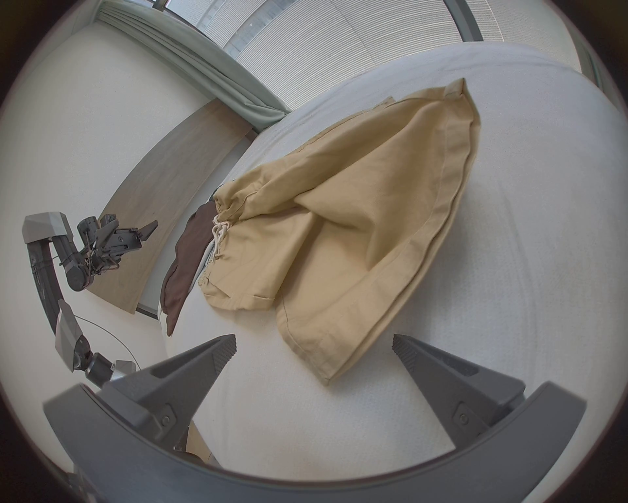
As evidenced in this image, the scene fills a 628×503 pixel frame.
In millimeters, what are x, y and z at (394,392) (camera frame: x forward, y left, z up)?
(75, -47, -80)

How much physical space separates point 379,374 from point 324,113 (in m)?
0.616

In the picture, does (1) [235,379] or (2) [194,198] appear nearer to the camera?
(1) [235,379]

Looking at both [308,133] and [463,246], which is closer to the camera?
[463,246]

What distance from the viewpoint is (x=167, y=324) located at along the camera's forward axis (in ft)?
1.251

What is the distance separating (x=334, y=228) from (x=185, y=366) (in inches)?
5.86

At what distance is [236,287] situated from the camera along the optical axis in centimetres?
22.1

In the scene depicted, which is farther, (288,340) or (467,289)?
(288,340)

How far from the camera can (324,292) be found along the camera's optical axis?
0.136m

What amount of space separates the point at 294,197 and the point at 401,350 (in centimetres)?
17.6

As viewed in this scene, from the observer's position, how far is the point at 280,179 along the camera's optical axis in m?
0.182

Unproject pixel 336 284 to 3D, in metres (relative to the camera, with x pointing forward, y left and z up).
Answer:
(0.133, -0.018, -0.025)

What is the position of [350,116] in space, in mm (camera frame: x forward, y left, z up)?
(279, -74, 272)

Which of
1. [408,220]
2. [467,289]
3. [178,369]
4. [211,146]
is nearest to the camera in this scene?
[178,369]

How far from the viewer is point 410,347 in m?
0.071

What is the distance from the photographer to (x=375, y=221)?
119mm

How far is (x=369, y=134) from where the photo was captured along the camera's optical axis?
0.122 meters

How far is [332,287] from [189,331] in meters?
0.329

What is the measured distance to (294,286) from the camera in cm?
16.0

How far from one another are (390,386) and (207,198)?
1.147m

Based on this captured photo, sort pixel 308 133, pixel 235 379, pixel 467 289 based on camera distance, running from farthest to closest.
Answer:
1. pixel 308 133
2. pixel 235 379
3. pixel 467 289

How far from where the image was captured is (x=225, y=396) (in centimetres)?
14.6

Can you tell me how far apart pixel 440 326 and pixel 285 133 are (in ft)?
2.320
